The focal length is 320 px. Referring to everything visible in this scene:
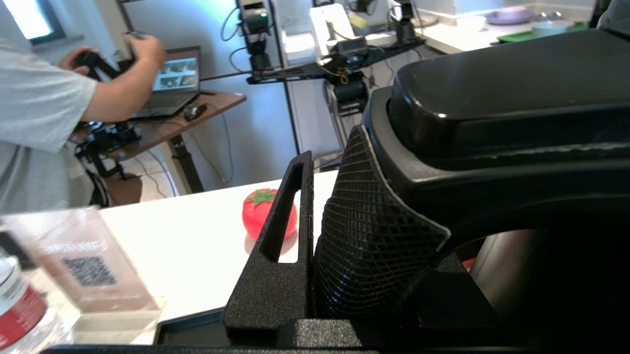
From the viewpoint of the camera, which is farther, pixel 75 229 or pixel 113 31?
pixel 113 31

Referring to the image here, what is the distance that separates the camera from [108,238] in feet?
1.02

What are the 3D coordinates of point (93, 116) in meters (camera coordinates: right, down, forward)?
(-0.506, -0.148, 0.727)

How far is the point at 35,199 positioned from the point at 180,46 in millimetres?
940

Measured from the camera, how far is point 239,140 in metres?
1.70

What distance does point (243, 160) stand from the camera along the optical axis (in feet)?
5.78

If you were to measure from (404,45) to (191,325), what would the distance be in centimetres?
133.6

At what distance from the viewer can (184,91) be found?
48.98 inches

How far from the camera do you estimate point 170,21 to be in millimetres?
1369

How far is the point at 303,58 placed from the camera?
1494mm

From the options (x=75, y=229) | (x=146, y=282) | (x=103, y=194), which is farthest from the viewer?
(x=103, y=194)

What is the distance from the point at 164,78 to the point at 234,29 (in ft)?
1.22

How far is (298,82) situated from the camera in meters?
1.61

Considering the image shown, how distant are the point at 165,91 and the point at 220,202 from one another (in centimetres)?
91.5

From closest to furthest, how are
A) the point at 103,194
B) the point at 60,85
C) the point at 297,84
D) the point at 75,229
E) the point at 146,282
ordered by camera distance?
the point at 75,229
the point at 146,282
the point at 60,85
the point at 103,194
the point at 297,84

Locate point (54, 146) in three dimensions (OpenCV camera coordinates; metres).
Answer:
(-0.560, -0.076, 0.685)

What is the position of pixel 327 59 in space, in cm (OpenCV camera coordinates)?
(4.5, -46.9, 123.5)

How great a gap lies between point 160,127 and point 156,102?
181mm

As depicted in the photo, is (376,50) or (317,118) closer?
(376,50)

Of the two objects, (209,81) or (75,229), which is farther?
(209,81)

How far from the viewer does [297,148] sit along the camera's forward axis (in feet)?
5.84

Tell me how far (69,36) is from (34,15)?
0.881 ft

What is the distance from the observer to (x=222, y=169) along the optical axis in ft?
5.67
